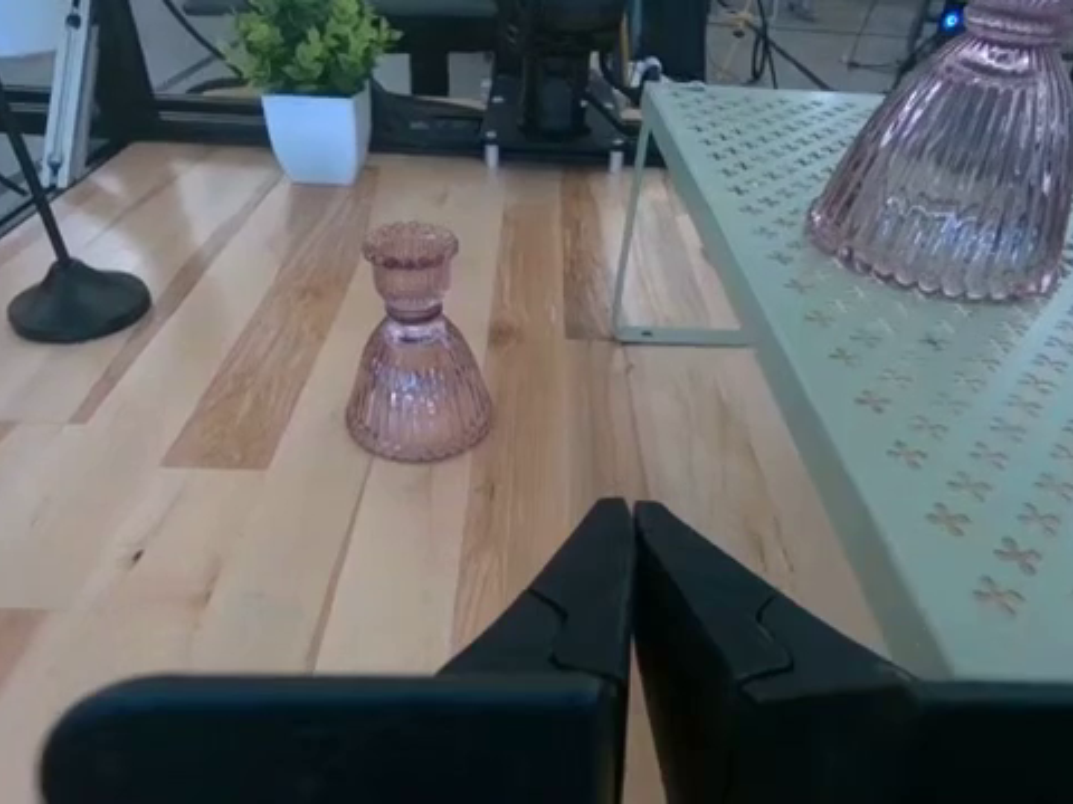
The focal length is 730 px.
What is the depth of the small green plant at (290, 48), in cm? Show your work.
Actual span ≈ 10.7 cm
Edge pixels: (231, 48), (387, 48)
Span in pixels = 387 − 231 = 156 px
Depth = focal length × actual span / span in pixels = 730 × 10.7 / 156 = 50.1 cm
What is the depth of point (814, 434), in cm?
14.2
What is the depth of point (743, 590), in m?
0.07
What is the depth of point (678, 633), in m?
0.08
